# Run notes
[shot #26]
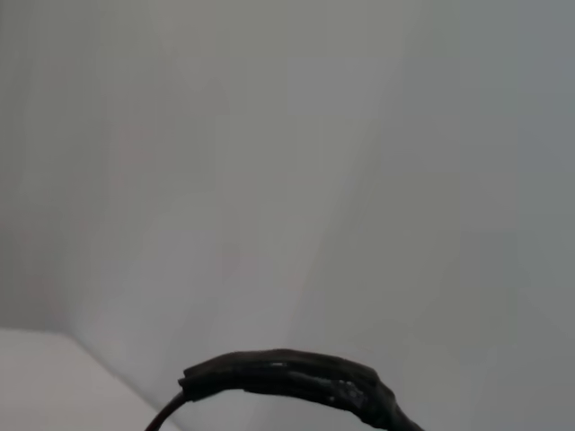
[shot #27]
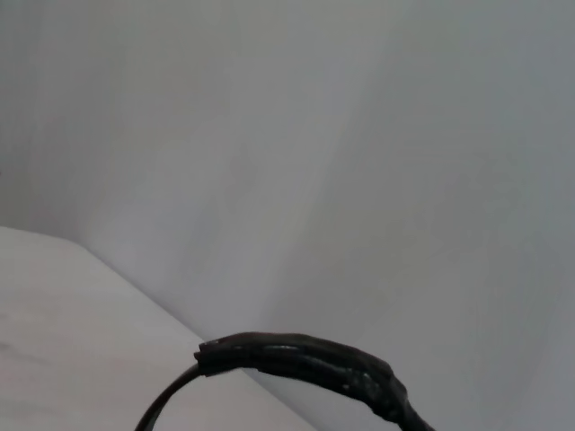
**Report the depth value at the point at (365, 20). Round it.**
approx. 24 inches

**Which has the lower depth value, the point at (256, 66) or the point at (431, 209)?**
the point at (431, 209)

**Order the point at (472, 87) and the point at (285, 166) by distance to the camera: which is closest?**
the point at (472, 87)

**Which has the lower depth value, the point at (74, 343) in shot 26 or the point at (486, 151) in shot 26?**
the point at (486, 151) in shot 26

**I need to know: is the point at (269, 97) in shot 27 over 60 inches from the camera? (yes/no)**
no

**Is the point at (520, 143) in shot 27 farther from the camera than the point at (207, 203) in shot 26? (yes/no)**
no

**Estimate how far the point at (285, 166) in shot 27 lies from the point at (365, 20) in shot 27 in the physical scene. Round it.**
approx. 7 inches

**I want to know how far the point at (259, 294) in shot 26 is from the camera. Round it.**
approx. 24 inches

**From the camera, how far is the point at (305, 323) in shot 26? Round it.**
approx. 22 inches

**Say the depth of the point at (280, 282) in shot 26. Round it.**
approx. 23 inches

